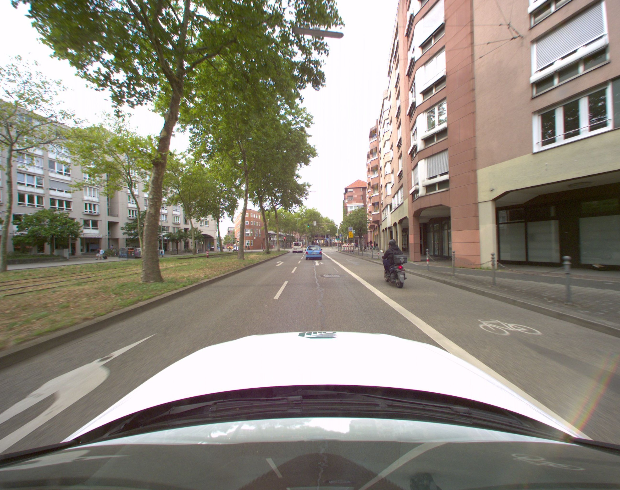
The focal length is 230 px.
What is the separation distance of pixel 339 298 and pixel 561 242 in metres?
11.2

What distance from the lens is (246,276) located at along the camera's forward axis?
35.7ft

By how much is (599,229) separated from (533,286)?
238 inches

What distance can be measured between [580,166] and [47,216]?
153 ft

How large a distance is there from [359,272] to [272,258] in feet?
44.4

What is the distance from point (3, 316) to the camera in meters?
4.53

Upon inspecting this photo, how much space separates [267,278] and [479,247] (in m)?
9.99

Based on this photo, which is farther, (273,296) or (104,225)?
(104,225)

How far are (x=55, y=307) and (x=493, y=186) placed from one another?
1526cm

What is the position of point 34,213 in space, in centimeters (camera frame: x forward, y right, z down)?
(2799, -3381, -354)

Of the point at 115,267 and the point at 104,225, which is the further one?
the point at 104,225

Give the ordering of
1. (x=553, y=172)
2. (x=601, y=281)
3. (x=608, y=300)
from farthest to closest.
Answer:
1. (x=553, y=172)
2. (x=601, y=281)
3. (x=608, y=300)

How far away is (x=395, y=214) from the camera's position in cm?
2321

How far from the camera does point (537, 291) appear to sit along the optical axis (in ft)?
20.6

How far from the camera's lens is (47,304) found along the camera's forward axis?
218 inches

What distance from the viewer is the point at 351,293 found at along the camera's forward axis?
7078mm

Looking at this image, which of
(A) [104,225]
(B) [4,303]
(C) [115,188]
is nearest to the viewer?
(B) [4,303]

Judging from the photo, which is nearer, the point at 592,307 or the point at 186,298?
the point at 592,307

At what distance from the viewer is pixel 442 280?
8.89 meters

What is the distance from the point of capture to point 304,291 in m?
7.37

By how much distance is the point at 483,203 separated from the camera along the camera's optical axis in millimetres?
10780

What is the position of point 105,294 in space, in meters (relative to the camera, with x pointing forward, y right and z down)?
(6.42, -5.77, 1.39)

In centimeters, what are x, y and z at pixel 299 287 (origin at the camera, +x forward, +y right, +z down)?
(800, -50, 151)
